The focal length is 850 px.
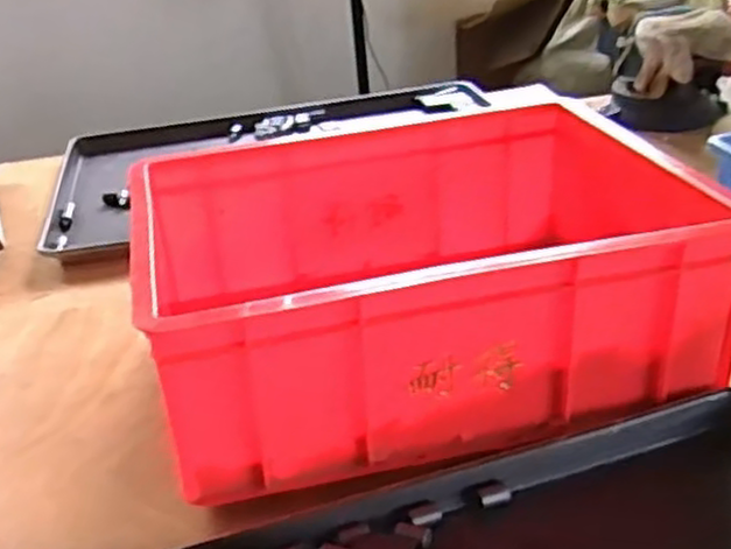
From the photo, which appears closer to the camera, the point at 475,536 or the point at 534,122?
the point at 475,536

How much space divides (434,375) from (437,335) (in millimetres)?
31

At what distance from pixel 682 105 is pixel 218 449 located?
89.2 centimetres

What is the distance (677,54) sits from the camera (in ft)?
3.656

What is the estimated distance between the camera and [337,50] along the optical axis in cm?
265.3

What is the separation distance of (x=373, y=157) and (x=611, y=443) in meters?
0.332

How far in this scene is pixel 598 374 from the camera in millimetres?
593

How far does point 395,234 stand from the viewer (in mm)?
817

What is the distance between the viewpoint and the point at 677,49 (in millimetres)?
1113

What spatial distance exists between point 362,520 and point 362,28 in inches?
88.00

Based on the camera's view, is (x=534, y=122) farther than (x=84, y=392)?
Yes

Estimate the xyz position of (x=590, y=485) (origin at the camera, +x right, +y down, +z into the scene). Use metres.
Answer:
(0.145, 0.137, 0.565)

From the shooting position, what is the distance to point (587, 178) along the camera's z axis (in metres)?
0.804

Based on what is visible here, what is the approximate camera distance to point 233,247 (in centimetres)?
77.1

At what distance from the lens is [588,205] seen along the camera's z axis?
0.813m

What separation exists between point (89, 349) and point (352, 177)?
287 mm

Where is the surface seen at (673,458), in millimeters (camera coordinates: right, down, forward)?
(204, 123, 583)

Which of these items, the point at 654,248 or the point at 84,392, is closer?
the point at 654,248

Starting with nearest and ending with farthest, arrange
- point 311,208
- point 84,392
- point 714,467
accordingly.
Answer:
point 714,467 → point 84,392 → point 311,208

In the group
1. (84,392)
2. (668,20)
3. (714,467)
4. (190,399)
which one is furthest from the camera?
(668,20)

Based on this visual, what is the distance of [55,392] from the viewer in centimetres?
70.2

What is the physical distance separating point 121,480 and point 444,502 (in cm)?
23.2

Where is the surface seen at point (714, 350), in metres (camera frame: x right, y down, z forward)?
(0.239, 0.052, 0.607)
